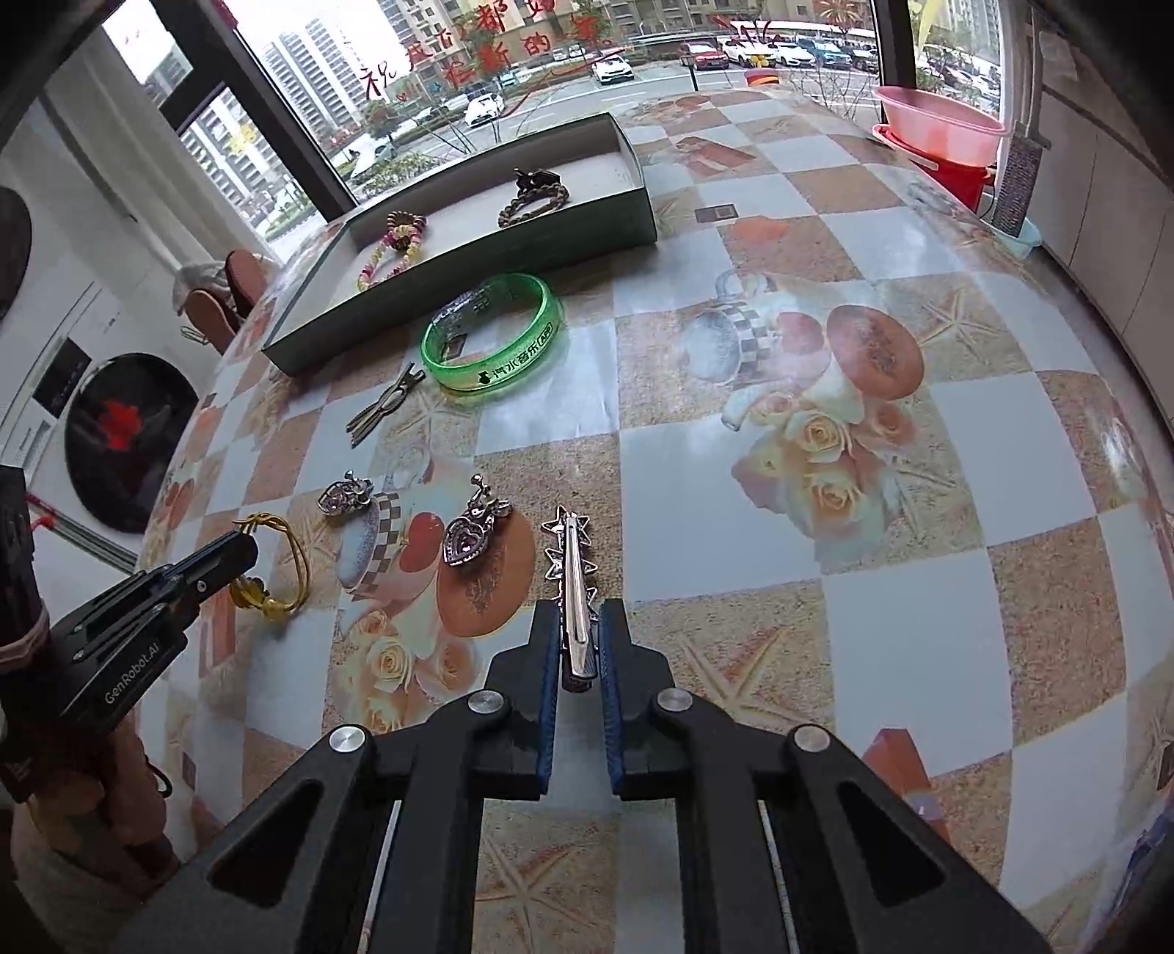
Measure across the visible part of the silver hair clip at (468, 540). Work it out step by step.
Physical size: about 3.0 cm
Opposite edges: (455, 566), (492, 493)
Size in the image = sqrt((492 - 455)^2 + (566 - 493)^2) = 82 px
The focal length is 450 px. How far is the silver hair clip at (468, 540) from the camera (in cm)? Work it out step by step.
Distance = focal length * physical size / size in the image = 450 * 3.0 / 82 = 16.5 cm
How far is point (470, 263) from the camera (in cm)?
22.8
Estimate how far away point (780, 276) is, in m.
0.177
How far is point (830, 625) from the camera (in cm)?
11.1
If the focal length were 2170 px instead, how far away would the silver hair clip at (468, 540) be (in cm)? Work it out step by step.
Distance = focal length * physical size / size in the image = 2170 * 3.0 / 82 = 79.4 cm
